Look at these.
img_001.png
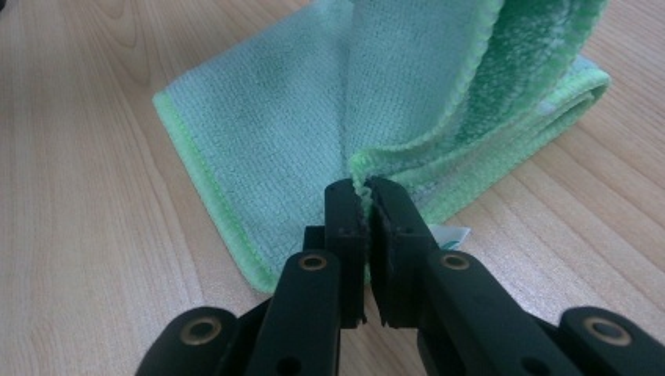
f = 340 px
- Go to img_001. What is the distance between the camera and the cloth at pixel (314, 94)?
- Approx. 12.8 centimeters.
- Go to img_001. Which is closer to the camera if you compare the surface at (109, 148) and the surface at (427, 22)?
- The surface at (427, 22).
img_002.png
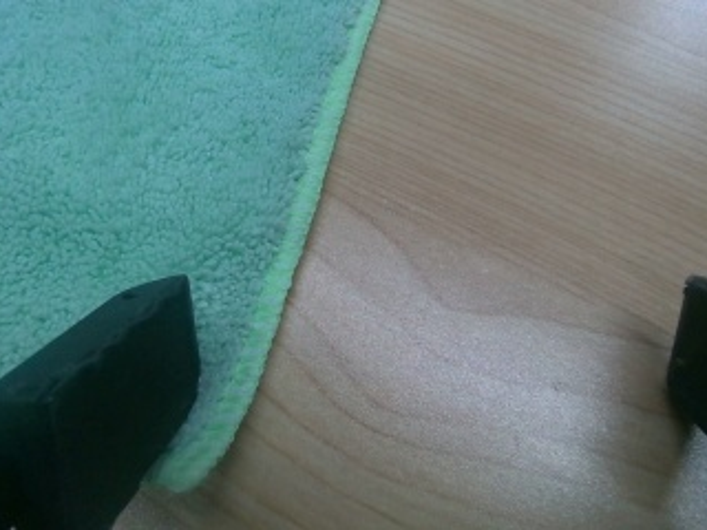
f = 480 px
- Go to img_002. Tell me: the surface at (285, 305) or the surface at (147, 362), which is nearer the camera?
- The surface at (147, 362).
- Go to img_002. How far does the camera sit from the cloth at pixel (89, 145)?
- Approx. 11.1 centimeters.
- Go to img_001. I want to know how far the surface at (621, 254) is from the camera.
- Approx. 9.9 centimeters.
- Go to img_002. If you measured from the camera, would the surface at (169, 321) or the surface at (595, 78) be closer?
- The surface at (169, 321).
